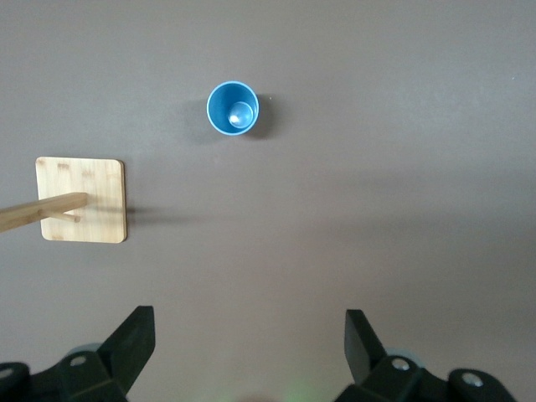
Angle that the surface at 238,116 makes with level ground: 4 degrees
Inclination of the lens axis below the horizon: 81 degrees
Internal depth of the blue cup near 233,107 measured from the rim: 8.8 cm
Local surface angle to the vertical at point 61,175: 90 degrees
